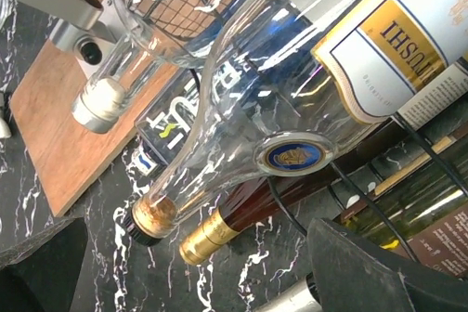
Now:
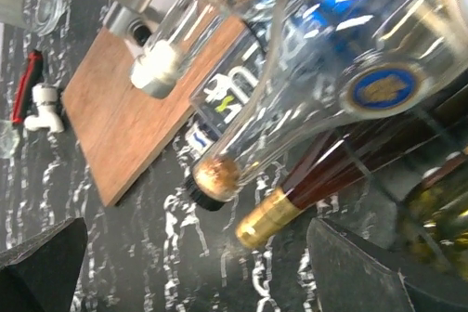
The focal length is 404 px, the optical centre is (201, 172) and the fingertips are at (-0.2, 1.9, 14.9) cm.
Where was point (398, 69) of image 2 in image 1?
[306, 142]
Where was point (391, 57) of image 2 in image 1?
[300, 133]
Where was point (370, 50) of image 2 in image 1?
[282, 127]
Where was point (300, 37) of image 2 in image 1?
[224, 103]
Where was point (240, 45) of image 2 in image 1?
[180, 77]
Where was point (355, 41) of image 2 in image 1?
[269, 116]
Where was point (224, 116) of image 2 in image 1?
[167, 142]
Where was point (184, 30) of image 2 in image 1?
[123, 71]
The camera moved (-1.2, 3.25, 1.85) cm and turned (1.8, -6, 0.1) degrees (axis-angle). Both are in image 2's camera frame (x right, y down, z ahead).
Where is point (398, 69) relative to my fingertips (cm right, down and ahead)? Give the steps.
Same point in image 1: (306, 142)
Lens distortion: small
With the camera's turn undone = (306, 142) rotated by (-1.8, 6, -0.1) degrees = (352, 154)
Shift in y = 154 − 69 = 85 px
Pixels from centre = 154 − 172 = -18 px
Depth = (focal length × move down − pixels from centre × move ahead) / shift = (404 × 3.25 − (-18) × 1.85) / 85 = (1313 − (-33.3)) / 85 = 1346.3 / 85 = 15.8 cm
Right of the camera = (x − centre x) × depth / focal length = (398 − 201) × 15.8 / 404 = 7.7 cm
Down from the camera = (y − centre y) × depth / focal length = (69 − 172) × 15.8 / 404 = -4.0 cm
From the fingertips = (right, down, depth) − fingertips = (7.7, -4.0, 15.8) − (-0.2, 1.9, 14.9) = (7.9, -5.9, 0.9) cm
Would closing now pinch that exact spot? no
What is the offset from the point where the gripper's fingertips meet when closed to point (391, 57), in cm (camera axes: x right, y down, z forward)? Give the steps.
Same point in image 1: (300, 133)
Lens distortion: small
With the camera's turn undone = (300, 133) rotated by (-1.8, 6, -0.1) degrees = (346, 145)
Shift in y = 145 − 57 = 88 px
Pixels from centre = 145 − 172 = -27 px
Depth = (focal length × move down − pixels from centre × move ahead) / shift = (404 × 3.25 − (-27) × 1.85) / 88 = (1313 − (-49.95)) / 88 = 1362.95 / 88 = 15.5 cm
Right of the camera = (x − centre x) × depth / focal length = (391 − 201) × 15.5 / 404 = 7.3 cm
Down from the camera = (y − centre y) × depth / focal length = (57 − 172) × 15.5 / 404 = -4.4 cm
From the fingertips = (right, down, depth) − fingertips = (7.3, -4.4, 15.5) − (-0.2, 1.9, 14.9) = (7.5, -6.3, 0.6) cm
Would closing now pinch that exact spot? no
